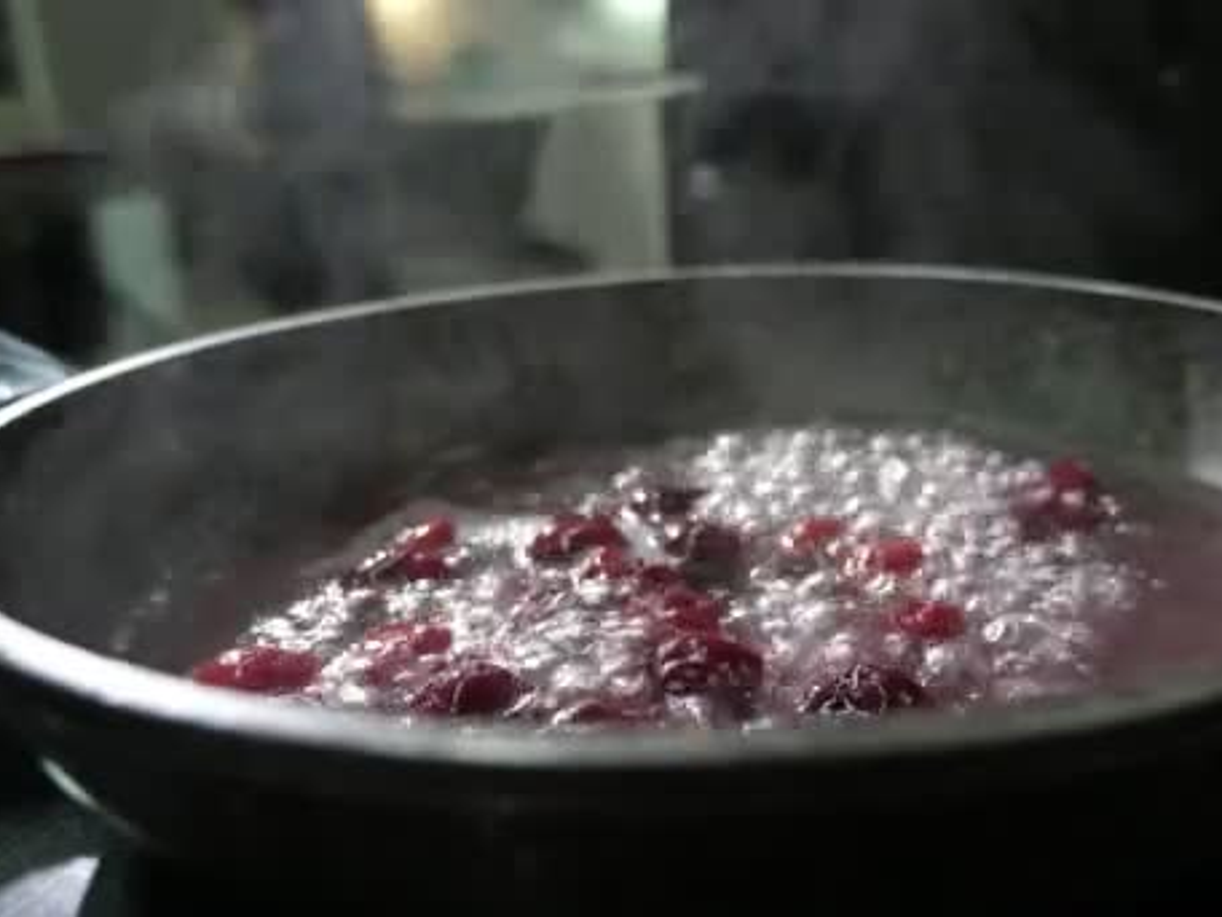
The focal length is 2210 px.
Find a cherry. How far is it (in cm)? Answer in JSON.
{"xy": [261, 671], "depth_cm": 34.2}
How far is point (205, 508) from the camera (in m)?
0.420
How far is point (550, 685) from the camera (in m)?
0.336
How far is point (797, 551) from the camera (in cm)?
39.1
